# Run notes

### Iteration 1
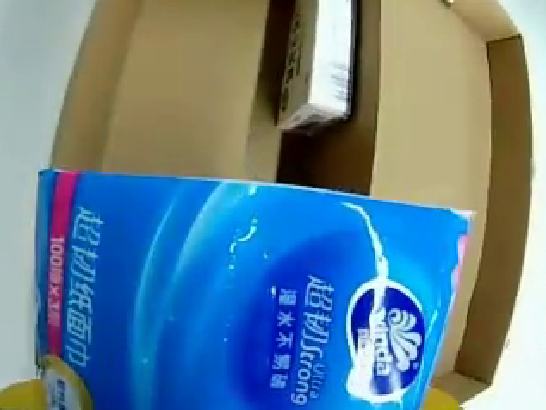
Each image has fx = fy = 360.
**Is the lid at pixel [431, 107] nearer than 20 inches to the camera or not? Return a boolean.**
true


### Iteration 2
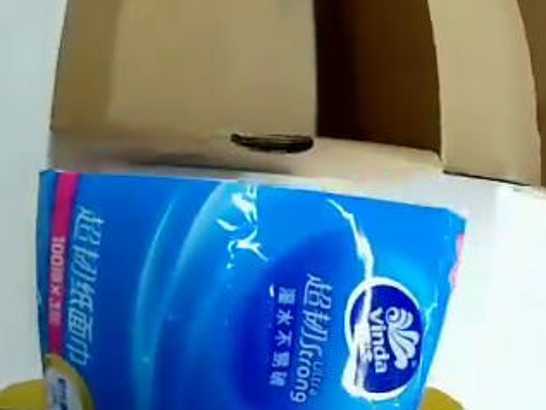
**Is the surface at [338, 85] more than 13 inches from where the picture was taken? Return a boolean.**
false


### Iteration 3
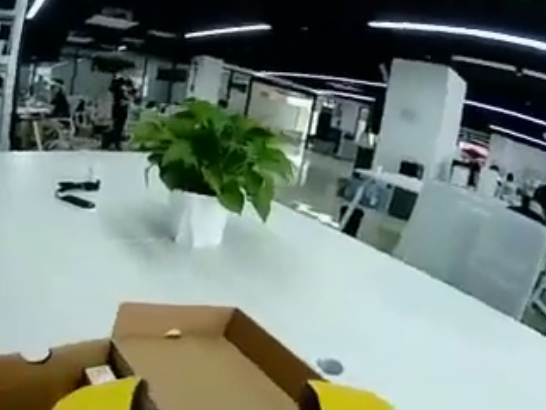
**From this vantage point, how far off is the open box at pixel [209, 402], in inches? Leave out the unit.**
10.9


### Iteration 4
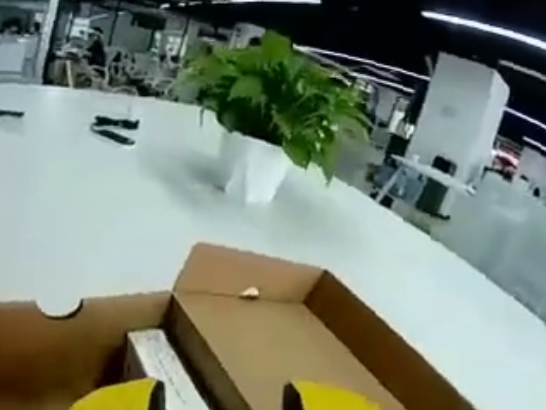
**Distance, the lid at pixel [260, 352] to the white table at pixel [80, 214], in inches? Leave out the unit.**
13.9

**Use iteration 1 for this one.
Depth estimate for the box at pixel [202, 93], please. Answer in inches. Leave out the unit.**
9.8

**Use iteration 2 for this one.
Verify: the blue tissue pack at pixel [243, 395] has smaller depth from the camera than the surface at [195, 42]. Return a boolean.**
true

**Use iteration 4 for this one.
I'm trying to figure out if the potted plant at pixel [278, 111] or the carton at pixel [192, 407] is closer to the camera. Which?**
carton

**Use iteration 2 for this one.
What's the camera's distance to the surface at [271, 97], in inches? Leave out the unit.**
8.3

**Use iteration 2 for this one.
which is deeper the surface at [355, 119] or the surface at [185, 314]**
surface at [355, 119]

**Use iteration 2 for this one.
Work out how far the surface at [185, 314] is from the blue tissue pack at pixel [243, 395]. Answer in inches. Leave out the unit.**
0.7

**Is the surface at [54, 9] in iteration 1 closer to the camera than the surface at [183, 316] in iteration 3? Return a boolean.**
true

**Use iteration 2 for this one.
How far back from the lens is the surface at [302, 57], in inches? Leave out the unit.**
8.6

